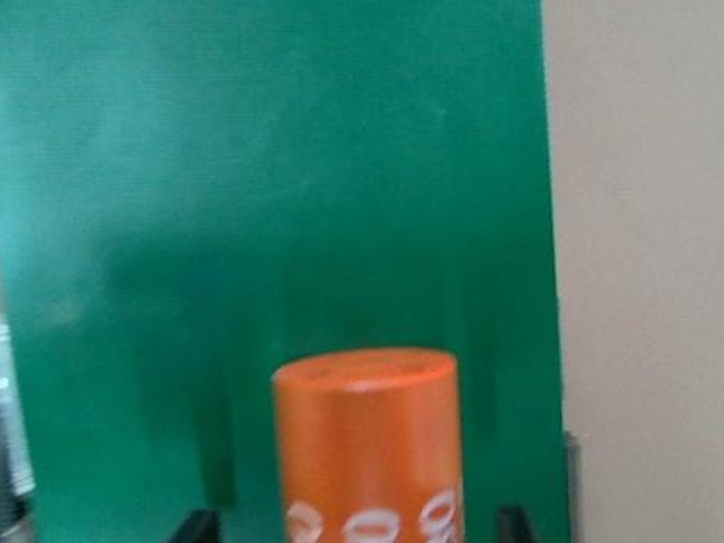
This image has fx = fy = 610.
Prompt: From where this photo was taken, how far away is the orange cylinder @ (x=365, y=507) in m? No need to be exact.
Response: The orange cylinder @ (x=365, y=507) appears at a camera distance of 0.12 m.

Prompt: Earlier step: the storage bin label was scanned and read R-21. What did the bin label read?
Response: The bin label read R-21.

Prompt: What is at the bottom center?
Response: An orange cylinder, like a can or cap

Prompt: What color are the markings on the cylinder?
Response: White

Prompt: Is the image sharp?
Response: No, the image is soft and somewhat blurry.

